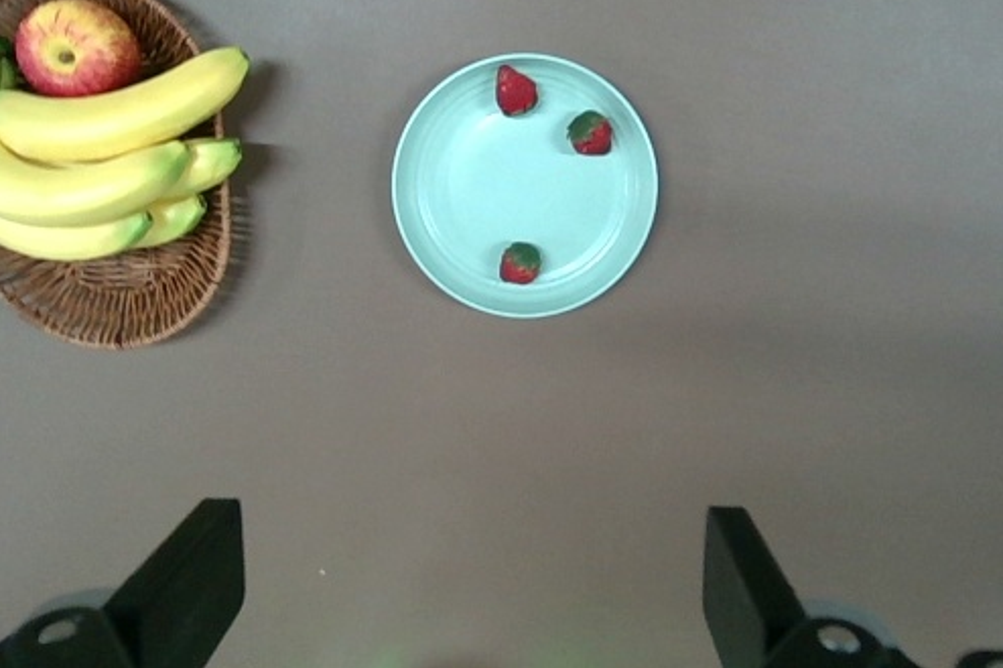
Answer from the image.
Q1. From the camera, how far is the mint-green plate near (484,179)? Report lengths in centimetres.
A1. approximately 61.1cm

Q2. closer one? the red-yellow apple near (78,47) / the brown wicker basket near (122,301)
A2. the red-yellow apple

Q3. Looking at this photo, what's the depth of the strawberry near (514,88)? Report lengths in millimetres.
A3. approximately 570mm

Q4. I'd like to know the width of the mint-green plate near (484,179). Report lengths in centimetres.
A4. approximately 19.9cm

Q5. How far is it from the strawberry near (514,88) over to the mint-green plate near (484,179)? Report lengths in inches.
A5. approximately 3.1in

